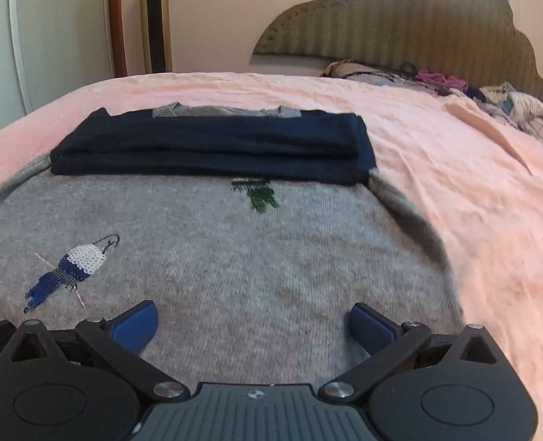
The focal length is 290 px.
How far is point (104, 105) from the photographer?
17.98 inches

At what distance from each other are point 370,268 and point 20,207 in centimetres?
29.9

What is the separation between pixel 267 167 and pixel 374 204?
9.6 cm

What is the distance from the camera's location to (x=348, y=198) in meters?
0.223

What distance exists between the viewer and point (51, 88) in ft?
2.625

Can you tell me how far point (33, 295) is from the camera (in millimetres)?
128

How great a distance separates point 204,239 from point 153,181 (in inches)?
3.60

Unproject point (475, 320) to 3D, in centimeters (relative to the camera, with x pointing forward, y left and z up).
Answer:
(13.7, -12.6, -5.8)

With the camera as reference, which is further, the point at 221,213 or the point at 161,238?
the point at 221,213

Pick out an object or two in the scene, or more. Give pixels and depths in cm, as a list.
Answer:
- tall gold tower fan (154, 23): 98.7 cm
- padded headboard (394, 27): 112.1 cm
- pink bedspread (472, 179): 27.6 cm
- grey knit sweater (258, 249): 17.4 cm

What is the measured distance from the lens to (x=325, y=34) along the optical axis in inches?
46.64

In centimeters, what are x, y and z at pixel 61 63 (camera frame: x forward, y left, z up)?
(83.0, 84.7, 67.3)

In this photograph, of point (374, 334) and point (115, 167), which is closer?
point (374, 334)

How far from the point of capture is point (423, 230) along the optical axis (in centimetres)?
18.9

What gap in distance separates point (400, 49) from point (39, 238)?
159.9 centimetres

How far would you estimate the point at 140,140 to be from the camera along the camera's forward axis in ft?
0.884

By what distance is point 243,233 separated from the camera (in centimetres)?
18.4

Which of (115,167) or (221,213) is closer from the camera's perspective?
(221,213)
